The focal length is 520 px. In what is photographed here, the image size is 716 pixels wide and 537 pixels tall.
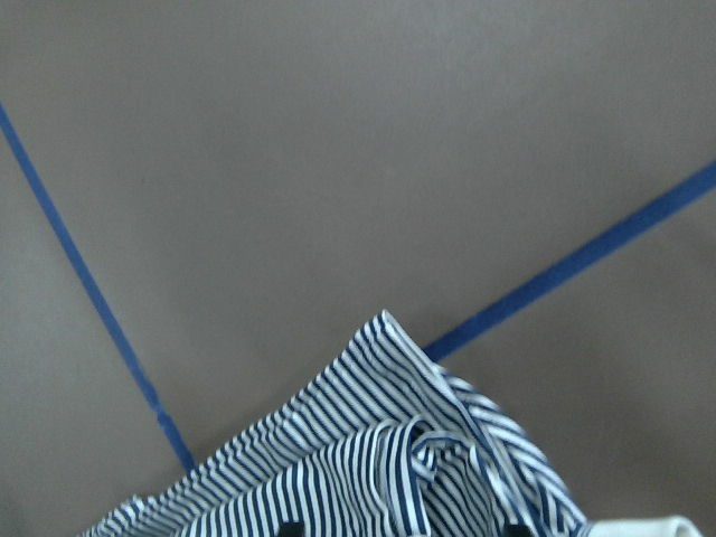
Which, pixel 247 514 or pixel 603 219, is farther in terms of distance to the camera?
pixel 247 514

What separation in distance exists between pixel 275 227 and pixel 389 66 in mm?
106

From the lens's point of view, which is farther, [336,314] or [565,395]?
[336,314]

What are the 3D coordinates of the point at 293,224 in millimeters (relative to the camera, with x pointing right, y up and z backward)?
(-37, 24, -288)

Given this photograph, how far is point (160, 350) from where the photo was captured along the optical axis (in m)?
0.32

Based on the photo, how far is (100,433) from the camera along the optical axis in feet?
1.09

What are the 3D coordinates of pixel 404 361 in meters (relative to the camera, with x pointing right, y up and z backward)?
(0.022, -0.046, -0.249)

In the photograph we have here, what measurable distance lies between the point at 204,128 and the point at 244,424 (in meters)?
0.18

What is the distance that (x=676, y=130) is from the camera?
0.739 ft

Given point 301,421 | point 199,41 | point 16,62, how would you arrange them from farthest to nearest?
1. point 16,62
2. point 199,41
3. point 301,421

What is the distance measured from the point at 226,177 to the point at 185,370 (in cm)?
11.9

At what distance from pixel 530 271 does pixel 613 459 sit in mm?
92

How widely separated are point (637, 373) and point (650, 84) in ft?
0.42

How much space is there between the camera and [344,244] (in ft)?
0.91

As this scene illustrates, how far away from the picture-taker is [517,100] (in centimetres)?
24.8

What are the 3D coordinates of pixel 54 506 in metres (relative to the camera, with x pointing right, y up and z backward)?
(-0.206, -0.162, -0.347)

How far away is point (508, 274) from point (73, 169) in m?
0.29

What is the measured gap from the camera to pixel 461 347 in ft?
0.84

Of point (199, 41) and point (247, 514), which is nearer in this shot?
point (247, 514)

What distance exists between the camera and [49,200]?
1.154 feet

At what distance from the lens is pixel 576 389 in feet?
0.78

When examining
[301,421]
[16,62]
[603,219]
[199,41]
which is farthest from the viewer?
[16,62]

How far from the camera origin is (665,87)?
0.23 m
